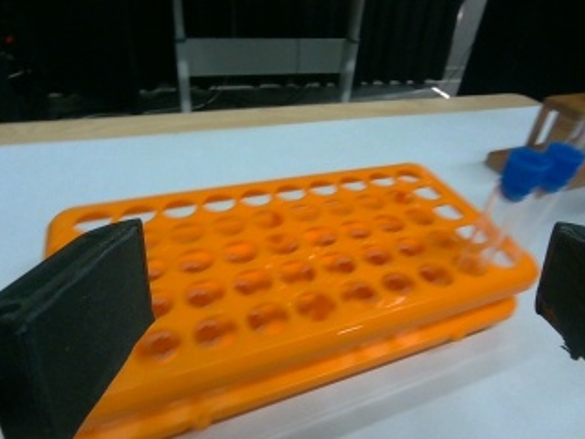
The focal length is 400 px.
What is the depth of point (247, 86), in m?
2.219
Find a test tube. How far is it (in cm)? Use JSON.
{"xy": [527, 165], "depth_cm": 16.4}
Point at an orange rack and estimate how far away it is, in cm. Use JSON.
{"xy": [311, 288], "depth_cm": 18.7}
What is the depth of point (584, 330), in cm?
7.5
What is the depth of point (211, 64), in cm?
165.7
